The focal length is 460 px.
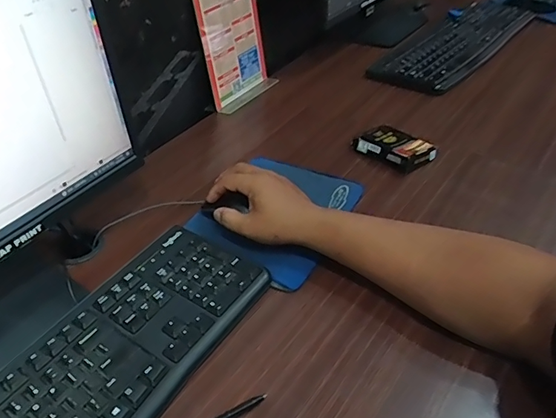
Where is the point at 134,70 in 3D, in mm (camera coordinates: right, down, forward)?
(-216, -205, 685)

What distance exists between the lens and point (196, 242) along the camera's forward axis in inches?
20.83

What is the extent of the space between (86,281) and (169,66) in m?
0.386

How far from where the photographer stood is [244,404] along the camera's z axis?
39.0cm

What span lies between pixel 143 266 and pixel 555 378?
402 millimetres

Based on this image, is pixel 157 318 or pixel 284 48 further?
pixel 284 48

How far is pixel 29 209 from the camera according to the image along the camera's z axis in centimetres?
45.7

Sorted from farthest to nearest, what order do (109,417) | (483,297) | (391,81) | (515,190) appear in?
(391,81)
(515,190)
(483,297)
(109,417)

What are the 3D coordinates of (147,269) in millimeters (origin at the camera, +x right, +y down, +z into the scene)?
(-146, 67, 499)

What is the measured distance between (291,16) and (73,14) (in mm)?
688

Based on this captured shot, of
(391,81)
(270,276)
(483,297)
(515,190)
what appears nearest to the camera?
(483,297)

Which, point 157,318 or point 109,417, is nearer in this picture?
point 109,417

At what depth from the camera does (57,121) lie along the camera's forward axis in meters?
0.457

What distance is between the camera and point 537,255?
0.422 m

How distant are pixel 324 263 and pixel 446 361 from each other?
159 mm

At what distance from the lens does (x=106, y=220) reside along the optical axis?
0.591 meters

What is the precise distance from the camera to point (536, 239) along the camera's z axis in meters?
0.638

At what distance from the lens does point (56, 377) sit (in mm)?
393

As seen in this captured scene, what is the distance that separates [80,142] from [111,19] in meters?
0.229

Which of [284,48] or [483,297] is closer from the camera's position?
[483,297]

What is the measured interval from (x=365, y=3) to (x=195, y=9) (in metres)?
0.423

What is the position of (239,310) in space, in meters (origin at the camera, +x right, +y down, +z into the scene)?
(-0.040, 0.105, 0.465)

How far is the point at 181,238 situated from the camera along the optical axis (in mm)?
535
